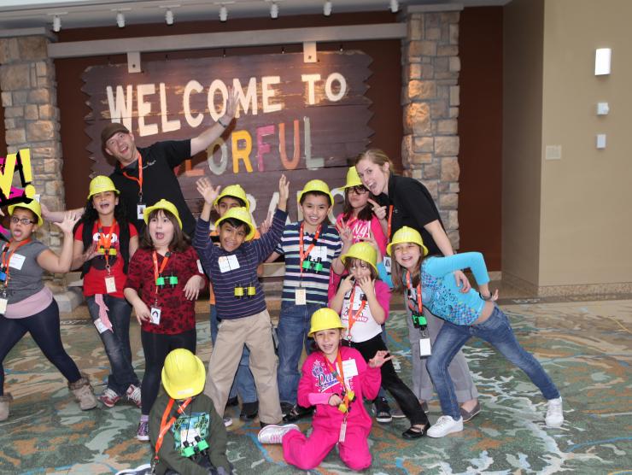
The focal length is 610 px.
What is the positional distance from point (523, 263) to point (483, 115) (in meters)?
1.62

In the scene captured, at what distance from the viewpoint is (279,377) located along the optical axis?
344 cm

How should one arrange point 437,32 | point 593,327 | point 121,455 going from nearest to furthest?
1. point 121,455
2. point 593,327
3. point 437,32

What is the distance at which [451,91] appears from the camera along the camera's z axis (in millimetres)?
5844

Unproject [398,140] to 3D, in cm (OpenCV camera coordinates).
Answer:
(87, -103, 642)

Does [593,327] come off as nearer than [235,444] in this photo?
No

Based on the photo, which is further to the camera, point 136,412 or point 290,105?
point 290,105

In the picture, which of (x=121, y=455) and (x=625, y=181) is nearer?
(x=121, y=455)

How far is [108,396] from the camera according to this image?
143 inches

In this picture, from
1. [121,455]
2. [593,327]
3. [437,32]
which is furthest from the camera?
[437,32]

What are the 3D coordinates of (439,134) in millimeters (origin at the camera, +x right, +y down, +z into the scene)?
(1205, -1005, 5910)

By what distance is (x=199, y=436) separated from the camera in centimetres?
254

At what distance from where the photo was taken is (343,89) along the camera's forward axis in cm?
617

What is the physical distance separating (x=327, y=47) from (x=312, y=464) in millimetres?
4447

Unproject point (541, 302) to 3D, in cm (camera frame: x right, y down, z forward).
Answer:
(209, 60, 561)

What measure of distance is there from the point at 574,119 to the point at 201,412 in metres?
4.63

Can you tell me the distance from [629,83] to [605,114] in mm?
363

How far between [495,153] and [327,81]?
6.48 feet

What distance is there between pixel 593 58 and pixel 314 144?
2.74 meters

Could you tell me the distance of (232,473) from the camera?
2.56 metres

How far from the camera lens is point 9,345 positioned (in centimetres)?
351

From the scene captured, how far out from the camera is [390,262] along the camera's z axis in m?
3.31

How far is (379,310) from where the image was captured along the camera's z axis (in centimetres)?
313
